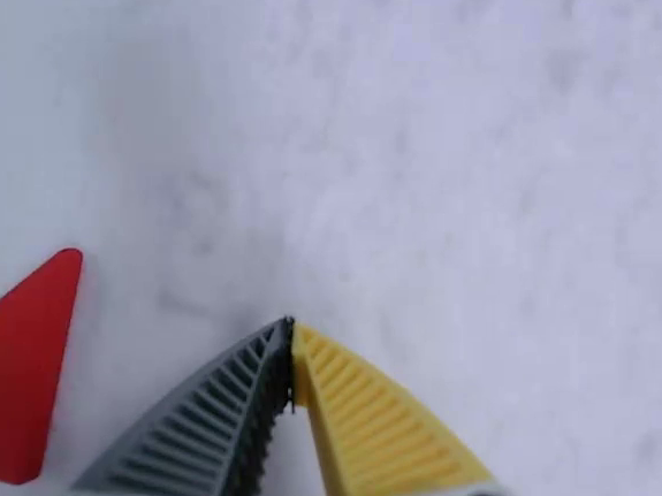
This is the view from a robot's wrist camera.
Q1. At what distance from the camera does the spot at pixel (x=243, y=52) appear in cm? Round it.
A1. 16

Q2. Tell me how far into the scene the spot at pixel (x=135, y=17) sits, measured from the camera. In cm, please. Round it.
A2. 17

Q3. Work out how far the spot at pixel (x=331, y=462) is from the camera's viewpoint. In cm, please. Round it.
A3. 9

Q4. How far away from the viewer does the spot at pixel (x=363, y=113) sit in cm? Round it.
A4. 15

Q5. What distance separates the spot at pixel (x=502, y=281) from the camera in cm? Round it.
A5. 14

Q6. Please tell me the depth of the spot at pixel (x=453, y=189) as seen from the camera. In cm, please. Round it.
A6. 14

